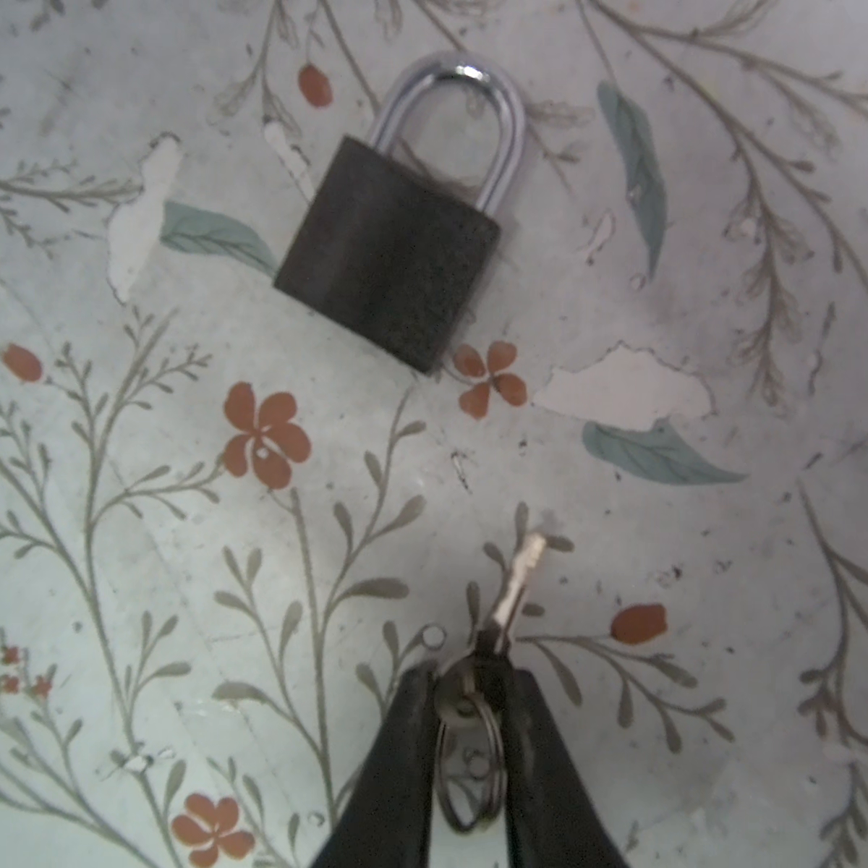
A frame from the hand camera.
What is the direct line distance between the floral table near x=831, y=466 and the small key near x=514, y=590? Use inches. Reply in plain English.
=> The vector from the floral table near x=831, y=466 to the small key near x=514, y=590 has a length of 2.6 in.
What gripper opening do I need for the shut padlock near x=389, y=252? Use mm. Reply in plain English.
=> To grasp the shut padlock near x=389, y=252, the gripper must open about 32 mm.
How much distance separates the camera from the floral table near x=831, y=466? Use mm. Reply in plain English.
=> The floral table near x=831, y=466 sits 94 mm from the camera.
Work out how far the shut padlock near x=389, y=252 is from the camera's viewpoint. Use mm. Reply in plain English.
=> The z-distance from the camera to the shut padlock near x=389, y=252 is 82 mm.
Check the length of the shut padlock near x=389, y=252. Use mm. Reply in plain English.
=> Based on the photo, the length of the shut padlock near x=389, y=252 is estimated at 56 mm.
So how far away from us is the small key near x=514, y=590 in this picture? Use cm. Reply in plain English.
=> Relative to the camera, the small key near x=514, y=590 sits at a depth of 9.7 cm.
